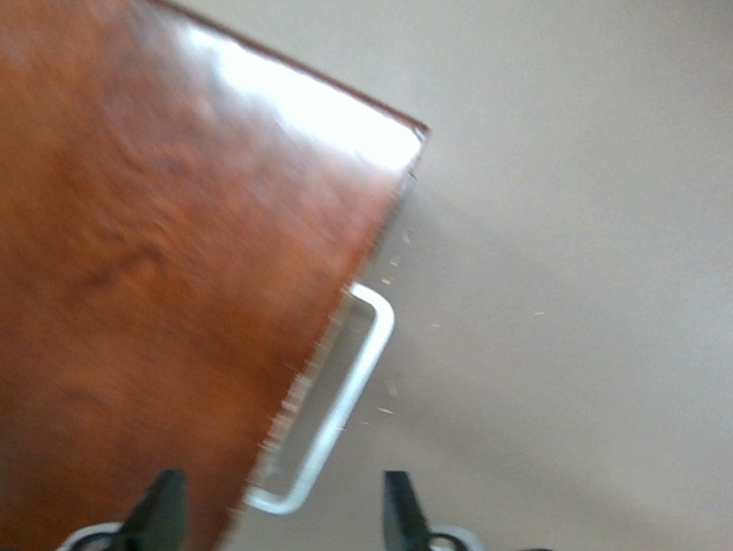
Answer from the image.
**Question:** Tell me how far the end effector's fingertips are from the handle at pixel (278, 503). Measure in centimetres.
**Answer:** 37.7 cm

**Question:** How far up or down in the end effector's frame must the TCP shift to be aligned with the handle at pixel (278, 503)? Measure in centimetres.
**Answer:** down 16.9 cm

